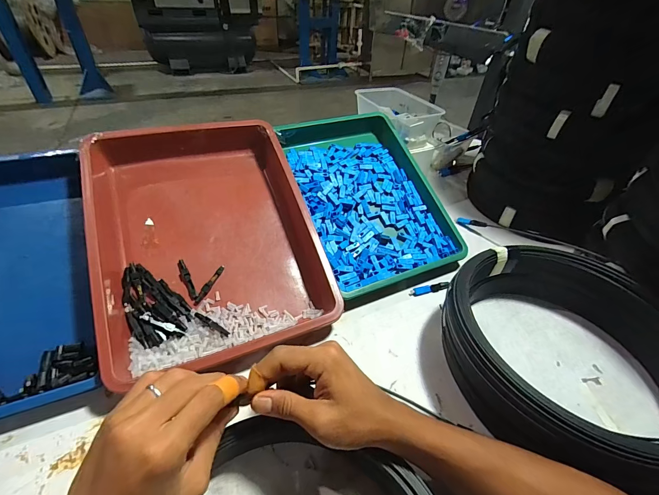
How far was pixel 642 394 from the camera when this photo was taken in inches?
14.65

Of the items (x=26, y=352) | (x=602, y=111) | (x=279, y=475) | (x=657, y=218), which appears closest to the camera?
(x=279, y=475)

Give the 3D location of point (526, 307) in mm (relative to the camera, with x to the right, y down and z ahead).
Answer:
(283, 86, 463)

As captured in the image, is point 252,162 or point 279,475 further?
point 252,162

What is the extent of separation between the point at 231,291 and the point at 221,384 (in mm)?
207

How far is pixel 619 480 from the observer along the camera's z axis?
0.26m

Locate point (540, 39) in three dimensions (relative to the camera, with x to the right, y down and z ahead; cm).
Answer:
(30.4, -30.0, 46.3)

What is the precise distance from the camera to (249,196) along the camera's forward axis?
506 millimetres

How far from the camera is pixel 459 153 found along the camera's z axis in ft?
2.50

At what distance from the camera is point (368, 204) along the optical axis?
549 millimetres

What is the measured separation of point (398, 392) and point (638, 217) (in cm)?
39.0

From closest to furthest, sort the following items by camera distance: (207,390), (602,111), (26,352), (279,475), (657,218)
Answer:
(207,390) < (279,475) < (26,352) < (657,218) < (602,111)

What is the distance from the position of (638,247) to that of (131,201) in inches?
27.35

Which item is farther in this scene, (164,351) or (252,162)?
(252,162)

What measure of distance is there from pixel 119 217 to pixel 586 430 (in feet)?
1.84

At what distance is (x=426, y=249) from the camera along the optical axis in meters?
0.52

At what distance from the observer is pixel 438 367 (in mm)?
386

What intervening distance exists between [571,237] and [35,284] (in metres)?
0.78

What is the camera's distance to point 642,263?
0.43m

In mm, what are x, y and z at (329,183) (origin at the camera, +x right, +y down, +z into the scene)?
(0, -106, 535)

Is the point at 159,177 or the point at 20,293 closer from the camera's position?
the point at 20,293

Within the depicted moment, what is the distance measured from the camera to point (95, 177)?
0.45 meters

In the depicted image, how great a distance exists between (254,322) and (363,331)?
143 millimetres
